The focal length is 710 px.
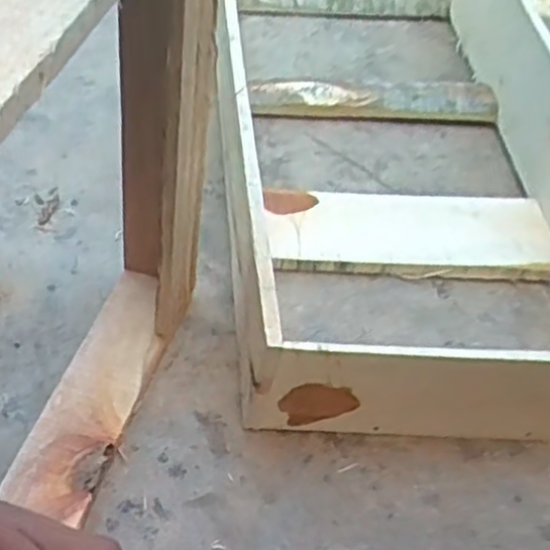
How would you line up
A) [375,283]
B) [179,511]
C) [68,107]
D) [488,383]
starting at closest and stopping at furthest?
[179,511] → [488,383] → [375,283] → [68,107]

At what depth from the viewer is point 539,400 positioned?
0.832 metres

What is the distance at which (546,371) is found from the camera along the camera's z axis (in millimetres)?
794

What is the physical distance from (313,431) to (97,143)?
60.8cm

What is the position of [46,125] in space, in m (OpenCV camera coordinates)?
(-0.373, -0.236, 1.176)

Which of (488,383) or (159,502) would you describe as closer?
(159,502)

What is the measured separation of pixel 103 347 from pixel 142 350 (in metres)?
0.049

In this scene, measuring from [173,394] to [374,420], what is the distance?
0.780ft

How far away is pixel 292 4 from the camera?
151.0 centimetres

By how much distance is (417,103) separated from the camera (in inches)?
51.03

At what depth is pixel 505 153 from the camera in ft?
4.187

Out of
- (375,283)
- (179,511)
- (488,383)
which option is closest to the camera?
(179,511)

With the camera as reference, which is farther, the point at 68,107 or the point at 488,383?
the point at 68,107

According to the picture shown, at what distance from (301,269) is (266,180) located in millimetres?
170

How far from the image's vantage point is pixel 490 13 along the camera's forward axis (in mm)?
1368

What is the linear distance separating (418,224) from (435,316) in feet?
0.474

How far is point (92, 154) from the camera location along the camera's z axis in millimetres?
1142

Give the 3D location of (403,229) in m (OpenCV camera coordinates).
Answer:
(0.171, -0.053, 1.088)

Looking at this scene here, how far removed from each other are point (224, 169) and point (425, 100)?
0.367m

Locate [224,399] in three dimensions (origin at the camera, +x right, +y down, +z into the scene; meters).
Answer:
(-0.061, 0.150, 0.851)

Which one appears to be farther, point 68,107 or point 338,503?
point 68,107

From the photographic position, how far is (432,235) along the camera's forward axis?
1.085 m

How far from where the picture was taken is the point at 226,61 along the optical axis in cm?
110.5
